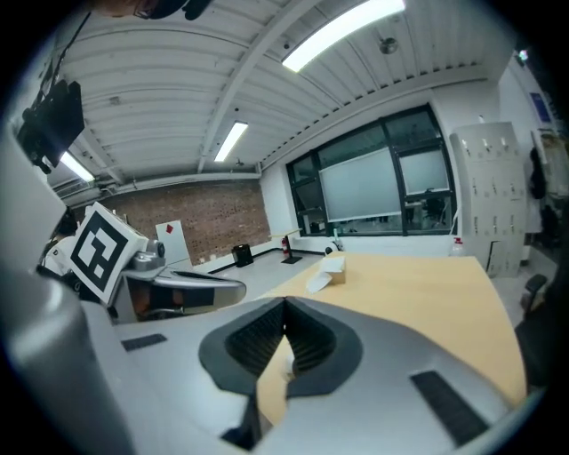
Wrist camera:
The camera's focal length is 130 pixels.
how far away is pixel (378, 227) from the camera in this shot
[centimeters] 235.2
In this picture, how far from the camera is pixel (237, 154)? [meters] 2.889
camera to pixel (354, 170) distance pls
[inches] 93.2
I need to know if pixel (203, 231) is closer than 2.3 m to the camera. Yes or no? no
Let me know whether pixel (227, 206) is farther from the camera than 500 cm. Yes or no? no
